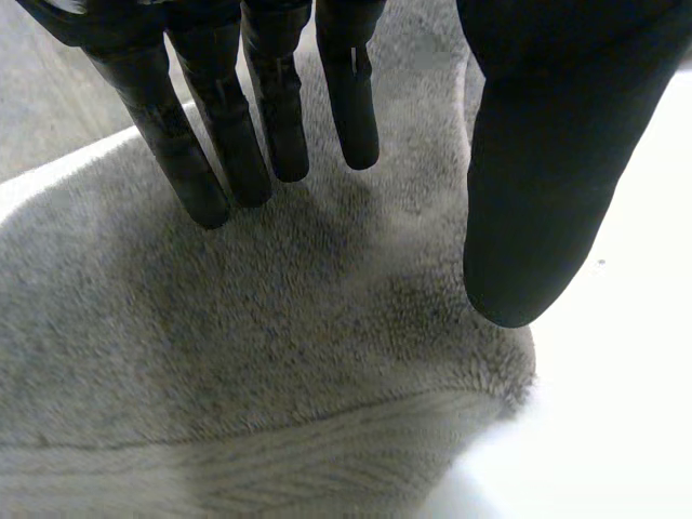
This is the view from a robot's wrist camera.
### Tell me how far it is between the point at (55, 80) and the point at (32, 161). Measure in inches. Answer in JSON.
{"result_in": 4.5}

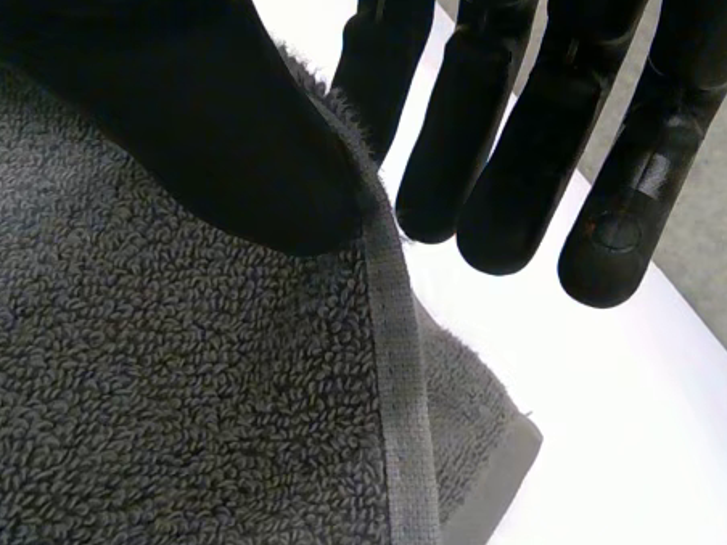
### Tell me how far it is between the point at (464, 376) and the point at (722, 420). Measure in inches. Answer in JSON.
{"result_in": 12.8}

